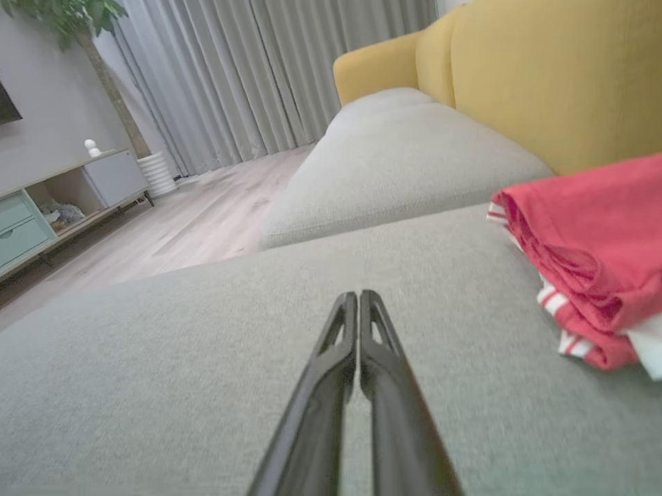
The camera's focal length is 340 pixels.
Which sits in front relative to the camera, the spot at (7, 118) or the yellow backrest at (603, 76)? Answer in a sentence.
Of the spot at (7, 118) and the yellow backrest at (603, 76), the shallower in depth is the yellow backrest at (603, 76).
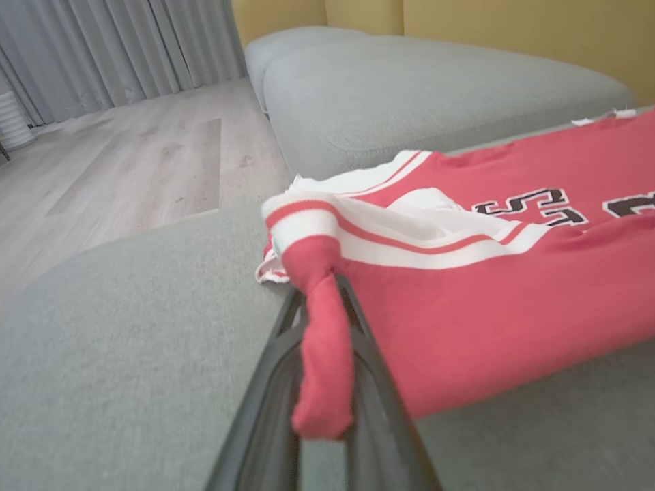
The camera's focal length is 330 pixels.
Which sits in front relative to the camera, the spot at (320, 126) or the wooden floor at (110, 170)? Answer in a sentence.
Of the spot at (320, 126) and the wooden floor at (110, 170), the shallower in depth is the spot at (320, 126).
